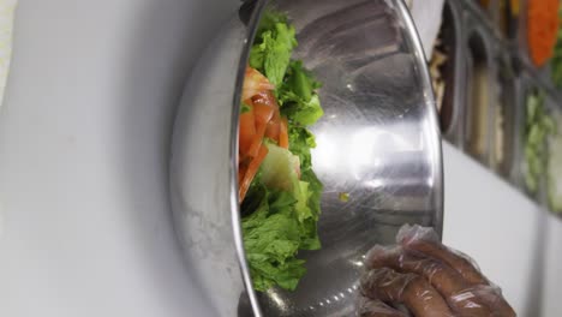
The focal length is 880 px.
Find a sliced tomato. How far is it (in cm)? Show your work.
Location: (251, 172)
Edges: (240, 202), (264, 145)
Apparent size = √((264 - 240)² + (202 - 145)²) = 62 px
Actual size ≈ 5.0 cm
Depth = focal length · actual size / apparent size = 880 · 5.0 / 62 = 71.0 cm
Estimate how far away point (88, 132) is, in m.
0.679
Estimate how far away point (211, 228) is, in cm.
65.2
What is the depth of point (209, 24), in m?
0.766
